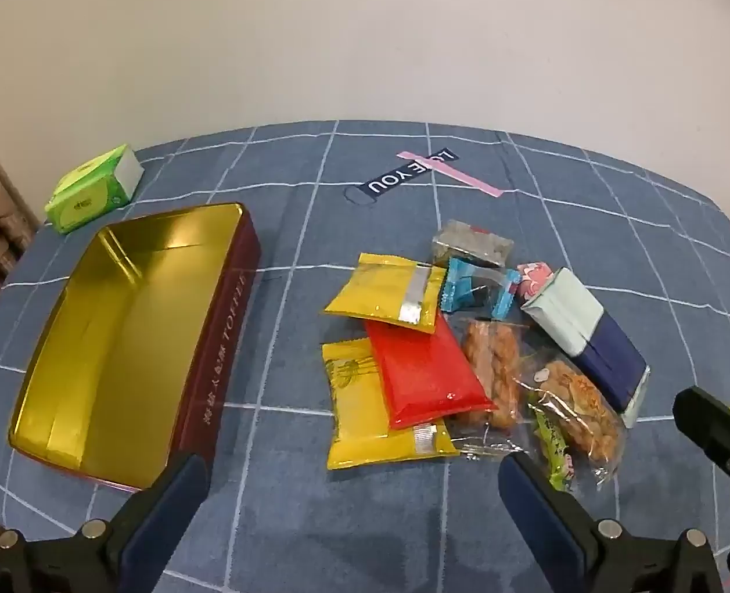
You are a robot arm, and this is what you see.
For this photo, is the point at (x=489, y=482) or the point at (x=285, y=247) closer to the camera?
the point at (x=489, y=482)
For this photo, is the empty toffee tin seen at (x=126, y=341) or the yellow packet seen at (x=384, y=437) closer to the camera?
the yellow packet
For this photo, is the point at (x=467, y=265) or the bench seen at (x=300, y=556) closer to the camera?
the bench seen at (x=300, y=556)
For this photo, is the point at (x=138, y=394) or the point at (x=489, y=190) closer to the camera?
the point at (x=138, y=394)
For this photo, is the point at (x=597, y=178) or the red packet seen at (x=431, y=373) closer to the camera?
the red packet seen at (x=431, y=373)
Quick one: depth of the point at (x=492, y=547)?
6 inches
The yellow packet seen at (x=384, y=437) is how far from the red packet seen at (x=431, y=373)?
2 inches
